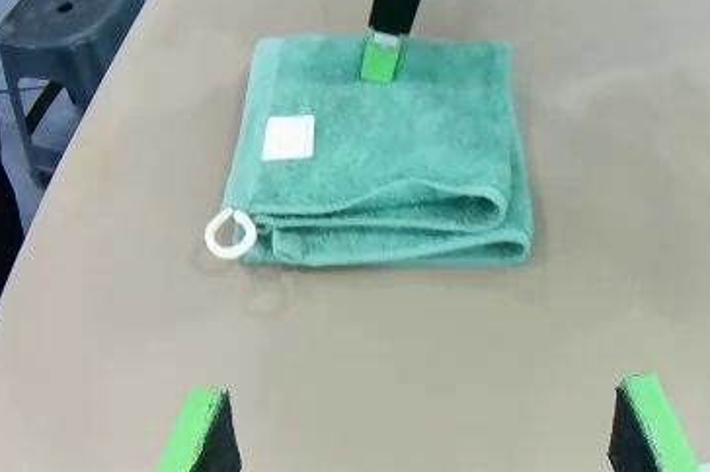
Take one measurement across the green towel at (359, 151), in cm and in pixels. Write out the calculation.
True size ≈ 17.5 cm
Endpoints: (236, 151), (521, 151)
Apparent size = 521 - 236 = 285 px
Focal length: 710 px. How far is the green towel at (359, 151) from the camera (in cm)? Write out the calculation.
Distance from the camera = focal length × true size / apparent size = 710 × 17.5 / 285 = 43.6 cm
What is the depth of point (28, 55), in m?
1.22
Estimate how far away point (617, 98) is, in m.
0.51
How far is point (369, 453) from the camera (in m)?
0.34
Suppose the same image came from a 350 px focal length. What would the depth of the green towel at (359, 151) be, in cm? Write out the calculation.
Distance from the camera = focal length × true size / apparent size = 350 × 17.5 / 285 = 21.5 cm
